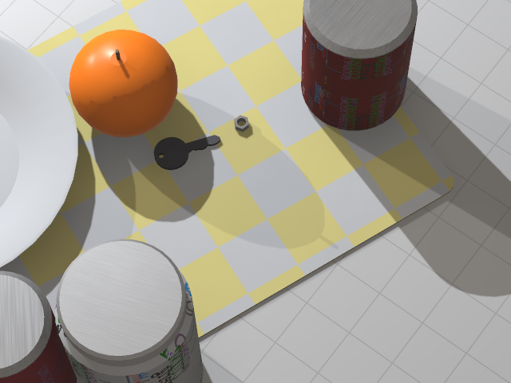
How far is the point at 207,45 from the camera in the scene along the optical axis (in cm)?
105.8

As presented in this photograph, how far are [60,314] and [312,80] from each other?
10.54 inches

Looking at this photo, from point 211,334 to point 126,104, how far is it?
6.44 inches

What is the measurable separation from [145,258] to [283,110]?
0.24m

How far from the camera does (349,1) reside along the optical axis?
3.093 feet

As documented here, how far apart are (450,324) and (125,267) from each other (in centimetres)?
25.0

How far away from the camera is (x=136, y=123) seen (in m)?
0.98

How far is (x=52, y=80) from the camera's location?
40.22 inches

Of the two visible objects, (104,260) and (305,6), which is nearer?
(104,260)

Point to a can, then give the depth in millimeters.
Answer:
(356, 59), 932 millimeters

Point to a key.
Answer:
(180, 151)

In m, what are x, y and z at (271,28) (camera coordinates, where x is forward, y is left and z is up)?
(1.063, -0.011, 0.119)

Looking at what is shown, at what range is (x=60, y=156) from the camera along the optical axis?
100.2cm

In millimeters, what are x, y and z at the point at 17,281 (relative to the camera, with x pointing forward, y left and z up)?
(852, 139, -52)

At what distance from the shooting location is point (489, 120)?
3.383ft

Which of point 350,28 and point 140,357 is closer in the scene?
point 140,357

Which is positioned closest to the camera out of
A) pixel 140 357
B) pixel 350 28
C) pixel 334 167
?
pixel 140 357

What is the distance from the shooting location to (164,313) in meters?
0.82

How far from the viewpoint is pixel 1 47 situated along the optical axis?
103.6 centimetres
